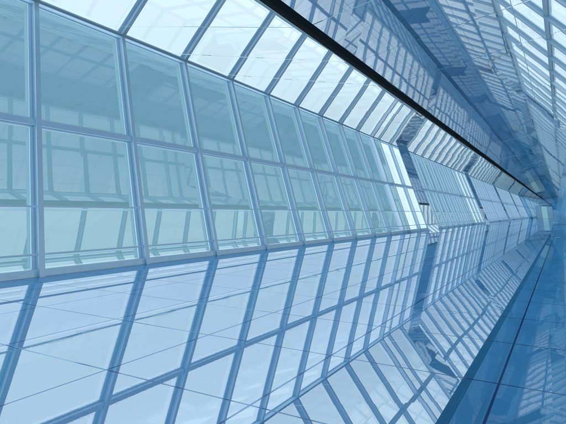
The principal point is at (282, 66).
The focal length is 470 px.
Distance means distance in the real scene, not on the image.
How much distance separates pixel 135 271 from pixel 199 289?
198 cm

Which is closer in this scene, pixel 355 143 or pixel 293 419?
pixel 293 419

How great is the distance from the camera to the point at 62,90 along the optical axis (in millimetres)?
56093

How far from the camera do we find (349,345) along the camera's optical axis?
3.30 meters

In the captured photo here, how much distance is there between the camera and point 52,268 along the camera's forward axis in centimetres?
668

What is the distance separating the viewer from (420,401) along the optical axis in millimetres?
2337

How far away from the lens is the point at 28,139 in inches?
2167

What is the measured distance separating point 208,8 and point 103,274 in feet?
13.7

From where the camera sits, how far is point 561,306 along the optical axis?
4.77 metres

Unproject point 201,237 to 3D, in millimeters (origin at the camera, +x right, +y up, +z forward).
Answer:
(-7441, -15655, 42711)

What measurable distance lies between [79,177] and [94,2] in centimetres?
5061

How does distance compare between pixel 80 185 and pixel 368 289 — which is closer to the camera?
pixel 368 289

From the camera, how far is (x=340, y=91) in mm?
12064

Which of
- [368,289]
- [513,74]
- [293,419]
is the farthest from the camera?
[513,74]

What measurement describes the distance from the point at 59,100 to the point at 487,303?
192ft

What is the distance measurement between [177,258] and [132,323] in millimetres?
5218

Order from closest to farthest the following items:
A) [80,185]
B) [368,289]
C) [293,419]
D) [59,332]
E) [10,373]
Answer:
[293,419]
[10,373]
[59,332]
[368,289]
[80,185]

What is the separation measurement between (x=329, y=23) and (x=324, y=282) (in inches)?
142

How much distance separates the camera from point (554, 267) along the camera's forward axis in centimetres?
818

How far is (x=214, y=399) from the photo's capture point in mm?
2327

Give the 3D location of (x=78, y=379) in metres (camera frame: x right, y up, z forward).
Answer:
(-1.14, -1.74, 2.60)

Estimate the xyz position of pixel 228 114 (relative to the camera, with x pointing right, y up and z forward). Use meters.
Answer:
(-5.40, -4.69, 45.95)
